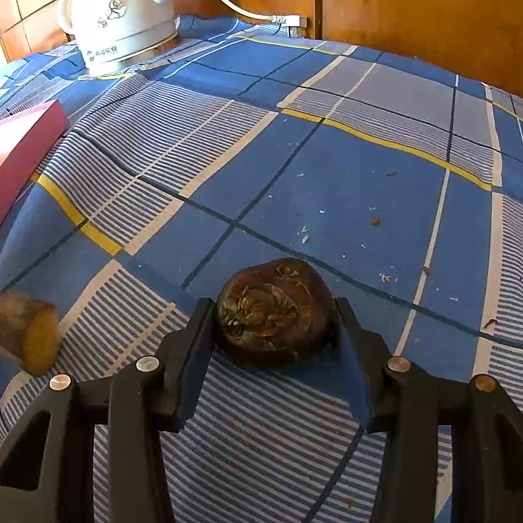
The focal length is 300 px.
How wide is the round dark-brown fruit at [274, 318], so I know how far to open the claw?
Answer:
0.04 metres
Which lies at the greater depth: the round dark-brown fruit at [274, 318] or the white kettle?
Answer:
the white kettle
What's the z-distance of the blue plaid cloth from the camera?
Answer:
0.13 metres
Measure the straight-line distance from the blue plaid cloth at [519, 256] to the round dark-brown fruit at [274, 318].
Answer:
0.14 metres
